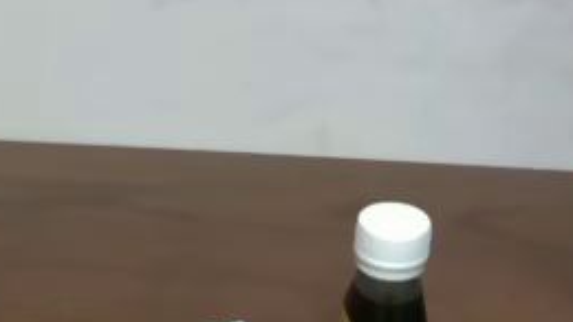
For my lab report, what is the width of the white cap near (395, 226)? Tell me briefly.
The true width of the white cap near (395, 226) is 2.9 cm.
